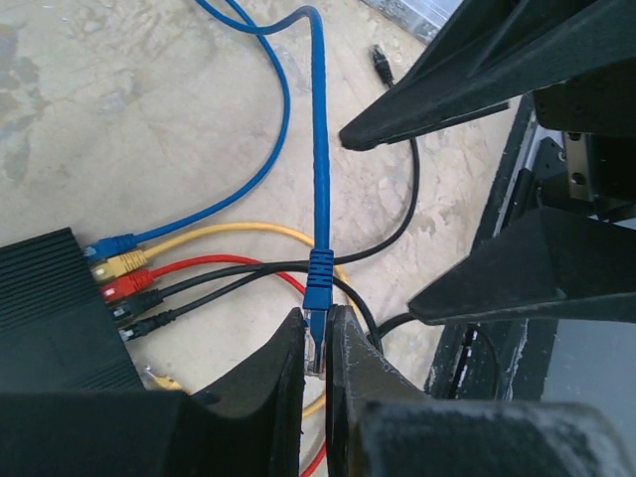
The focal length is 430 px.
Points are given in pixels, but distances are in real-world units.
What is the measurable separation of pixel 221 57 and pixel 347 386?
0.371m

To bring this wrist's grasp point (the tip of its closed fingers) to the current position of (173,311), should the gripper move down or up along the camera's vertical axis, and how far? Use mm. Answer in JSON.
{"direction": "down", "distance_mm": 26}

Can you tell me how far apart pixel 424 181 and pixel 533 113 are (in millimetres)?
252

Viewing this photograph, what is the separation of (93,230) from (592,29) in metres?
0.312

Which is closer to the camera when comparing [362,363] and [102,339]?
[362,363]

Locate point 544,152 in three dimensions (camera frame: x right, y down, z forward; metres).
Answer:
(0.305, -0.116, 0.555)

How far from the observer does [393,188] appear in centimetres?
43.8

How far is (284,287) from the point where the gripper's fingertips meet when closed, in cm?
21.6

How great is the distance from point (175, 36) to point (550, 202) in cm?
45.3

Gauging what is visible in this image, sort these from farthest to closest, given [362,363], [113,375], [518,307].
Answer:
[113,375], [518,307], [362,363]

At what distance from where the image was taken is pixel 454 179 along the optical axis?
18.97 inches

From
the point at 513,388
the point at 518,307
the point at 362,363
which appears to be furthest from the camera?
the point at 513,388

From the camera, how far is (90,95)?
0.330 metres

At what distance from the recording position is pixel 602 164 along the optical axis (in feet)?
0.527

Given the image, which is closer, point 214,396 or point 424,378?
point 214,396

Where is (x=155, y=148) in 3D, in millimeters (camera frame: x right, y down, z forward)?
(-126, -70, 341)

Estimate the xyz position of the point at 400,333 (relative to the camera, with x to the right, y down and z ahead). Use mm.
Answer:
(79, 91, 402)

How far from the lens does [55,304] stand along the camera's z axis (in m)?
0.266

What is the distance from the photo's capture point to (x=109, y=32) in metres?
0.347

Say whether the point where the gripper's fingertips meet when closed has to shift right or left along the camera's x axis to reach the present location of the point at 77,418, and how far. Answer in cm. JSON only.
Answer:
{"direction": "left", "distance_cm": 2.1}

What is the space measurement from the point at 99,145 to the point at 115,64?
0.070m

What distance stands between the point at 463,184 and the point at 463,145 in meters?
0.051

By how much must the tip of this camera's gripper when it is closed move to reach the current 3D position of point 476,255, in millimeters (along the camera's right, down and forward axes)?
(58, -19, 12)

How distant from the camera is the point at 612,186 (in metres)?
0.161

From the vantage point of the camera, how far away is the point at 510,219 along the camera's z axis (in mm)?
502

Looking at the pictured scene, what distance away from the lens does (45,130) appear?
1.019ft

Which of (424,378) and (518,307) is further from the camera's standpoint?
(424,378)
